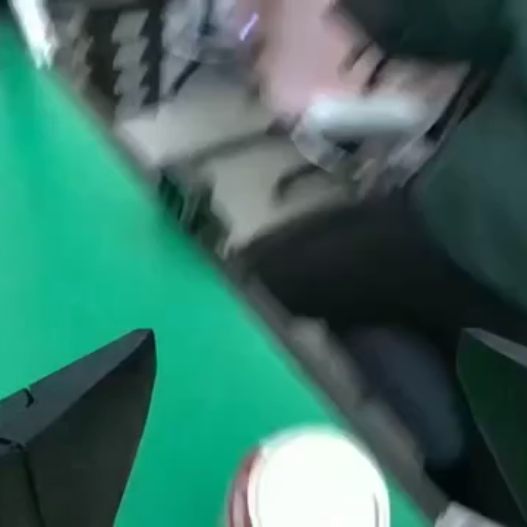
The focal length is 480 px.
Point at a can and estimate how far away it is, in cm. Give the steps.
Pixel: (309, 482)
Edges: (236, 477), (381, 477)
Apparent span = 381 - 236 = 145 px
Physical span ~ 5.8 cm
Distance from the camera = focal length * physical span / apparent span = 480 * 5.8 / 145 = 19.2 cm
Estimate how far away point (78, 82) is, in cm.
52.7
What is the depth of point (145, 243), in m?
0.404
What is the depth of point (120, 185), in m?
0.441
